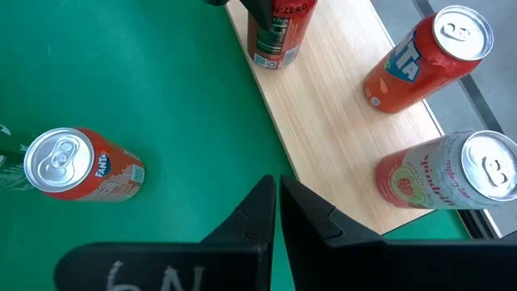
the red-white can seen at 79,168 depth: 21.7 cm
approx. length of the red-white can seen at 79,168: 11.6 cm
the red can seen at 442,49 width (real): 5.9 cm
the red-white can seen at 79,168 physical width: 6.2 cm
